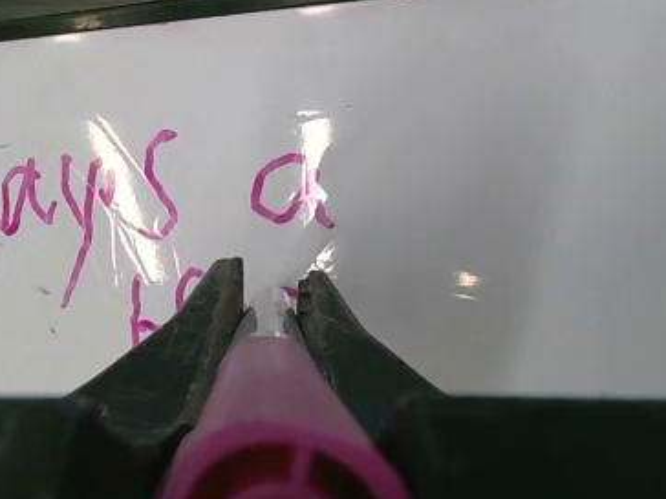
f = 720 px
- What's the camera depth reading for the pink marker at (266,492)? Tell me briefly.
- The estimated depth of the pink marker at (266,492) from the camera is 5.2 centimeters.
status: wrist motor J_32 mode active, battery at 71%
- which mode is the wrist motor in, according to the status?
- J_32
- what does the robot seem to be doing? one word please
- writing
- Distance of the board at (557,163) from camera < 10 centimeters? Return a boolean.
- False
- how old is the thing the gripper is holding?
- can't tell from the photo
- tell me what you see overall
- a gripper with dark fingers is holding a pink marker up against a shiny white surface. there's pink handwriting on the surface, including a lone letter a, with more letters partly hidden behind the gripper. bright reflections show on the surface, and a dark edge runs along the top.
